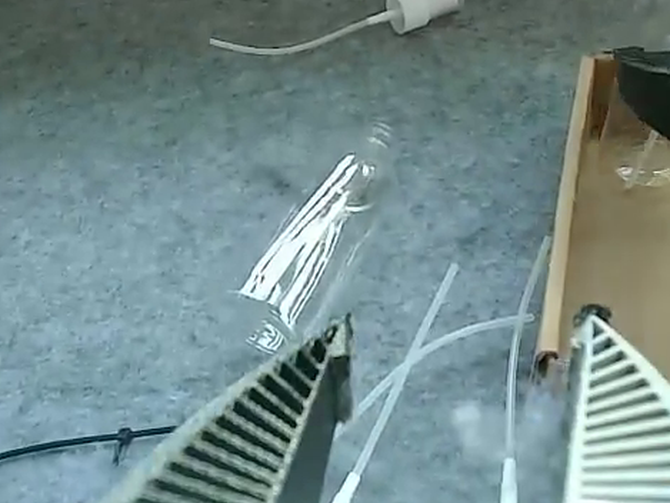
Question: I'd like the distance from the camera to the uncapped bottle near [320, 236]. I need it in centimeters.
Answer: 26.0 cm, roughly.

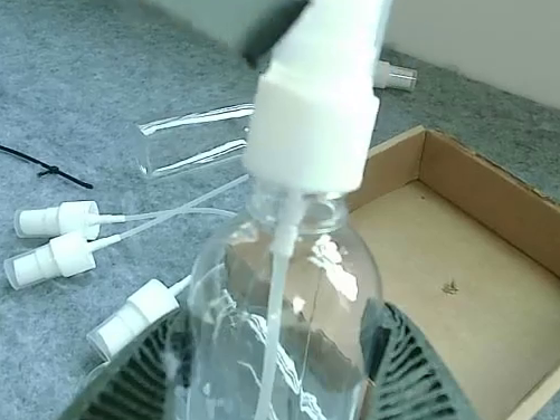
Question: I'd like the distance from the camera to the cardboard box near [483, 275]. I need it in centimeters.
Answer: 28.7 cm, roughly.

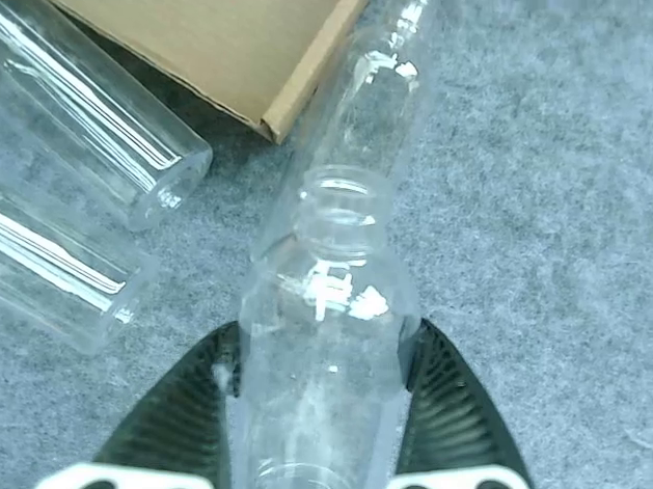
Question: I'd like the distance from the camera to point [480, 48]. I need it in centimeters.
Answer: 19.2 cm, roughly.

